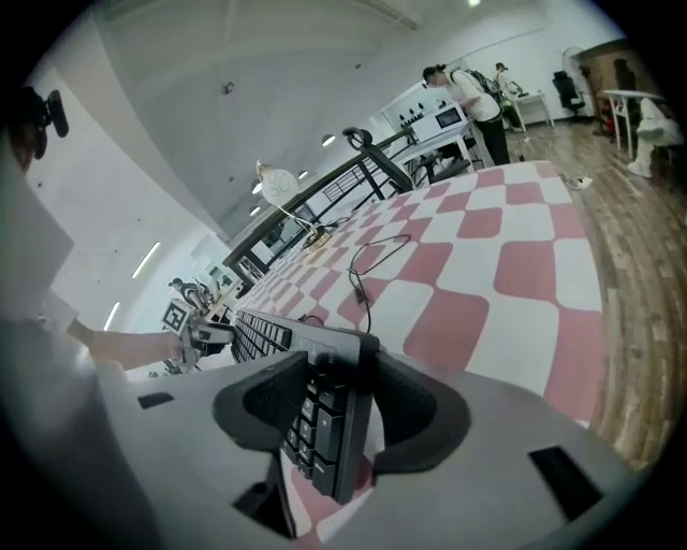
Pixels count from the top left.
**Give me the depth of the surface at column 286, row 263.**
849 mm, roughly.

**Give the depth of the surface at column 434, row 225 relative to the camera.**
Around 277 mm.

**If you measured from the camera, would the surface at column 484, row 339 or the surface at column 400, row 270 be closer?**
Pretty sure it's the surface at column 484, row 339.

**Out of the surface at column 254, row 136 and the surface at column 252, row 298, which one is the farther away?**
the surface at column 254, row 136

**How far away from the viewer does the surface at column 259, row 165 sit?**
It's roughly 501 mm from the lens.

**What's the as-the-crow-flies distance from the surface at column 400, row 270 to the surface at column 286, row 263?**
719 mm or so.

